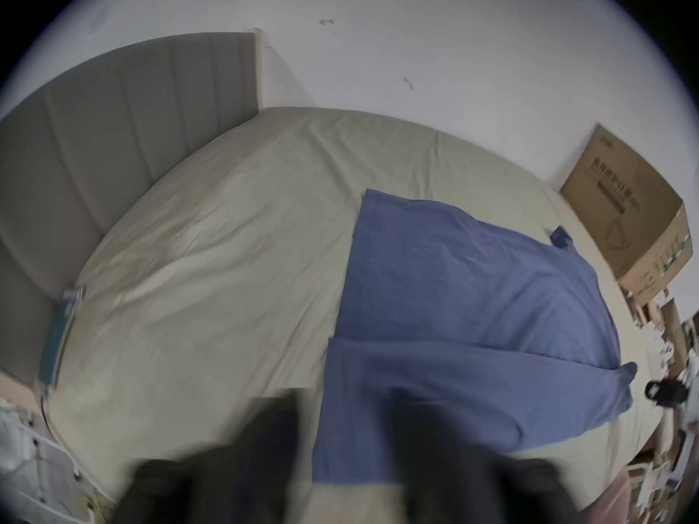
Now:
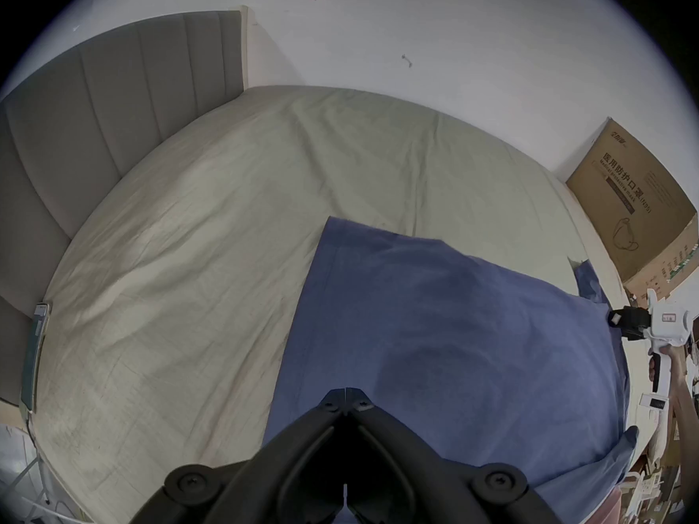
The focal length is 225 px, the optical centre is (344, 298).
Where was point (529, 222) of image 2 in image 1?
[521, 225]
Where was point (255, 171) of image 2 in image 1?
[289, 183]
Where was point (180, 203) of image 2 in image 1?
[224, 206]
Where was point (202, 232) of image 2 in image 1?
[250, 228]
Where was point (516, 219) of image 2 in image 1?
[509, 223]
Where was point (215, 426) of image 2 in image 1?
[270, 379]
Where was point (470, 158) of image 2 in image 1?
[467, 173]
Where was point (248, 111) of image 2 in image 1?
[270, 131]
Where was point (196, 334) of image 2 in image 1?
[252, 306]
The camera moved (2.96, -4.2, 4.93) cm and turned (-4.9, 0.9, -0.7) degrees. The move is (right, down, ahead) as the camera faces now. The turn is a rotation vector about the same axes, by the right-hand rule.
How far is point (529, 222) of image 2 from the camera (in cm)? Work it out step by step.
In image 1: (521, 225)
Lens distortion: too large to triangulate
Depth ≈ 31.8 cm
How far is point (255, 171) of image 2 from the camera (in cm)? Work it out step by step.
In image 1: (289, 183)
Lens distortion: too large to triangulate
Depth ≈ 26.6 cm
